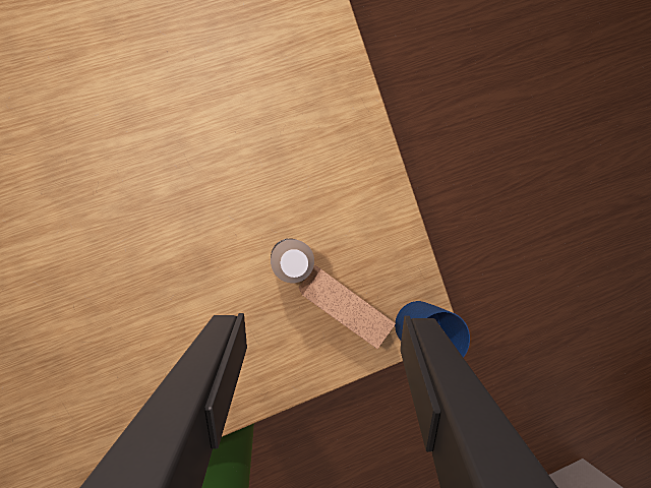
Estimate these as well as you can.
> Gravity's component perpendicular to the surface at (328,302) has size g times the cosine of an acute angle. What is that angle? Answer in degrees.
0
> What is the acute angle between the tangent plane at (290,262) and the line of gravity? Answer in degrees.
90
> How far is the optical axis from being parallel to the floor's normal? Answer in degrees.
8
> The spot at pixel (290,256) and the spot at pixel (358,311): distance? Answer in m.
0.123
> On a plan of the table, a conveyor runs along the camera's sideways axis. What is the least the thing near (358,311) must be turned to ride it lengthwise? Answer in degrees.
37
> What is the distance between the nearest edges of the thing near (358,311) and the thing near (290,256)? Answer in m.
0.010
